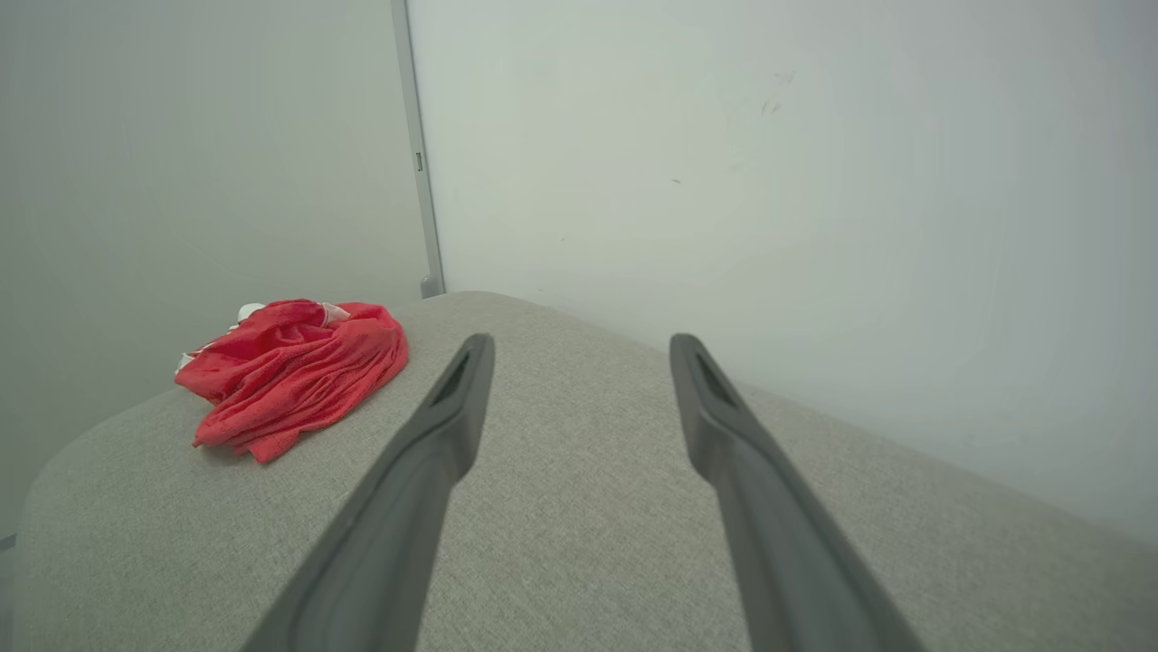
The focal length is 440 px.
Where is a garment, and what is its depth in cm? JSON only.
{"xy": [283, 374], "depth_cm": 35.2}
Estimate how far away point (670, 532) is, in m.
0.267
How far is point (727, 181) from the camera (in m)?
0.533
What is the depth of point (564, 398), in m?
0.392
